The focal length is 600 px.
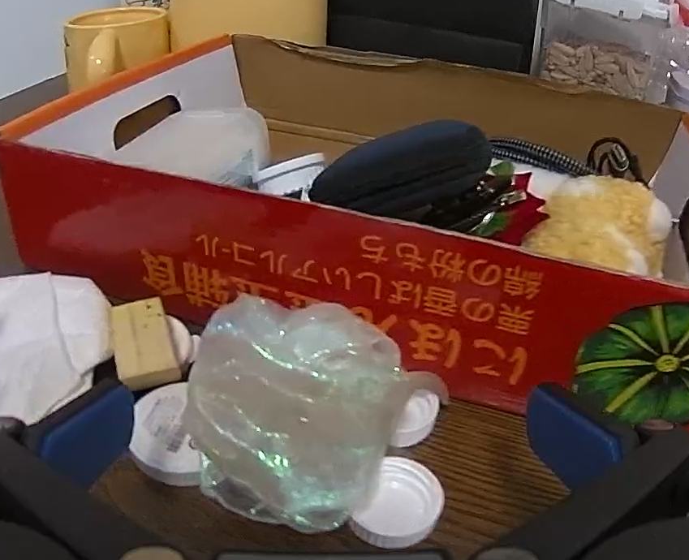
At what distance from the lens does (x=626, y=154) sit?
0.861ft

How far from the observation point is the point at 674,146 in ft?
1.09

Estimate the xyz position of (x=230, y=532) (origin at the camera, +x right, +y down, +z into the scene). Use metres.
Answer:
(-0.034, 0.076, 0.168)

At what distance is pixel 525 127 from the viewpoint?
37.3 cm

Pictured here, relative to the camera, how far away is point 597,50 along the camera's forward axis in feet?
1.48

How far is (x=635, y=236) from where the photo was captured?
0.23 m

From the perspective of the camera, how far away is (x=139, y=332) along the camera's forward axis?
0.21 metres

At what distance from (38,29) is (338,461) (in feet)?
3.19

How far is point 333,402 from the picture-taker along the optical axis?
5.89 inches

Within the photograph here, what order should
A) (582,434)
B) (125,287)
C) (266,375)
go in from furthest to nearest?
(125,287) → (266,375) → (582,434)

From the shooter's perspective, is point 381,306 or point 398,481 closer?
point 398,481

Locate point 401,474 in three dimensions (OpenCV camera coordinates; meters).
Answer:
(0.017, 0.060, 0.178)

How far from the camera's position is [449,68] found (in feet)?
1.22

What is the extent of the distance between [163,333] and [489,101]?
0.874 feet

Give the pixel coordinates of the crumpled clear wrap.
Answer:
[290, 421]

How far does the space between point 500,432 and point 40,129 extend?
0.24m

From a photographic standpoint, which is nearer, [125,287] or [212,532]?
[212,532]

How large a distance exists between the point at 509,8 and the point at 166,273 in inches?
15.83
